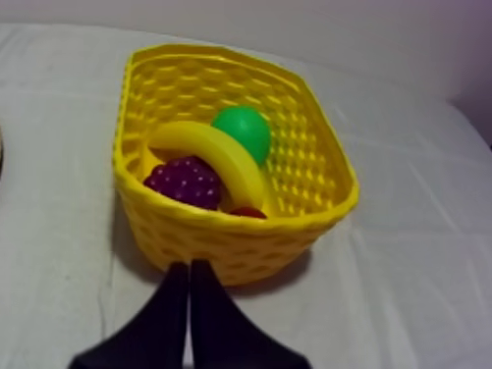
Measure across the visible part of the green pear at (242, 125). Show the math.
Physical size ≈ 6.1 cm
Endpoints: (224, 109), (270, 148)
Apparent size = √((270 - 224)² + (148 - 109)²) = 60 px
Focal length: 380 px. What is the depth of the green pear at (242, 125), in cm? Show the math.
Distance = focal length × physical size / apparent size = 380 × 6.1 / 60 = 38.6 cm
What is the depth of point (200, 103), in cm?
41.2
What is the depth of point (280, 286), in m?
0.320
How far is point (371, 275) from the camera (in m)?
0.346
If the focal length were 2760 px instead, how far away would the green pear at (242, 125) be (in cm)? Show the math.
Distance = focal length × physical size / apparent size = 2760 × 6.1 / 60 = 280.6 cm
